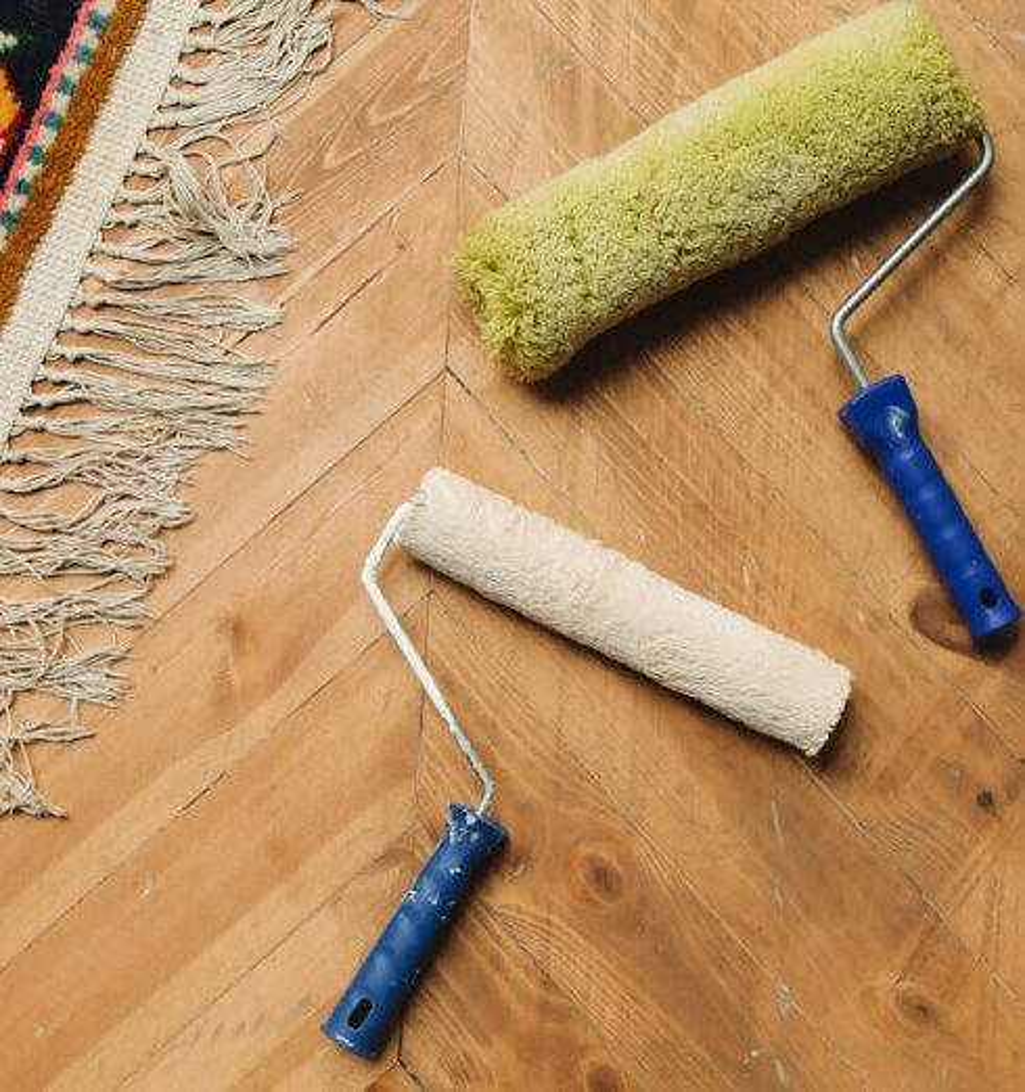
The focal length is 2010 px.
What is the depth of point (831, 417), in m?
0.968
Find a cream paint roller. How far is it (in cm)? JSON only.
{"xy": [588, 620], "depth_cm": 93.1}
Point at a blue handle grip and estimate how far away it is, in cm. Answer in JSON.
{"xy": [413, 934], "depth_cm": 93.0}
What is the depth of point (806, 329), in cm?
97.2
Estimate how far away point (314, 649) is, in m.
0.969
